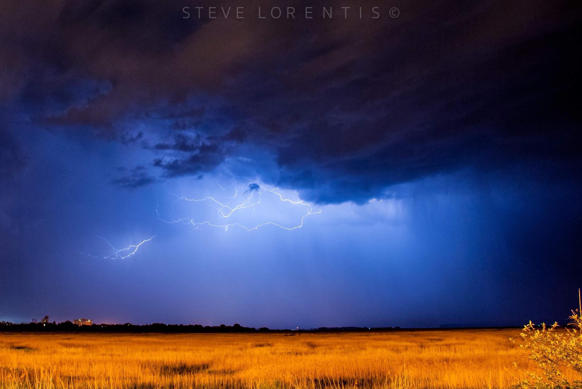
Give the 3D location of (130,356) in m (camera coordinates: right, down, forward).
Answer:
(-7.40, 7.44, 19.94)

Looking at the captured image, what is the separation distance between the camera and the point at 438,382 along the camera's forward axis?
36.7 feet

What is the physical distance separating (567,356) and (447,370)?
7982 millimetres

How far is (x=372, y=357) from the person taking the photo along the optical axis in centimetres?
1834

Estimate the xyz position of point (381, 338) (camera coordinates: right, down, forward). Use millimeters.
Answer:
(8571, 13726, 41188)

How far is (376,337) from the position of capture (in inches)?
1772

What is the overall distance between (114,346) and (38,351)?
209 inches

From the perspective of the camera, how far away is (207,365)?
56.1ft

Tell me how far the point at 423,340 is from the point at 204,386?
2920 cm

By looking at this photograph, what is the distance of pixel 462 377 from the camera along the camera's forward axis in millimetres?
11500

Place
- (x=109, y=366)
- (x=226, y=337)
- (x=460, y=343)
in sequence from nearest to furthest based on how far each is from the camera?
1. (x=109, y=366)
2. (x=460, y=343)
3. (x=226, y=337)

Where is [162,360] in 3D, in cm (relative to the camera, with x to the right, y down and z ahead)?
(-535, 694, 1808)

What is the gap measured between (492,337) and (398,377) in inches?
1282

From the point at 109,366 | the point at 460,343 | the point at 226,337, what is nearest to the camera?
the point at 109,366

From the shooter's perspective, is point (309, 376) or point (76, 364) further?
point (76, 364)

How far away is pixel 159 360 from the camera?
59.9ft

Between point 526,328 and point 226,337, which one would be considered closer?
point 526,328

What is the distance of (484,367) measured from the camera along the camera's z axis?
1441cm

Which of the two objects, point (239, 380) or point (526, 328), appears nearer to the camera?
point (526, 328)

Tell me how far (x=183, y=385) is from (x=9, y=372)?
7231mm

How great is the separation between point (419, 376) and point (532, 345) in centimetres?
665

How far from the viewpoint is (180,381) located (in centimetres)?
1173

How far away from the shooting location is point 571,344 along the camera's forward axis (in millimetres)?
6035
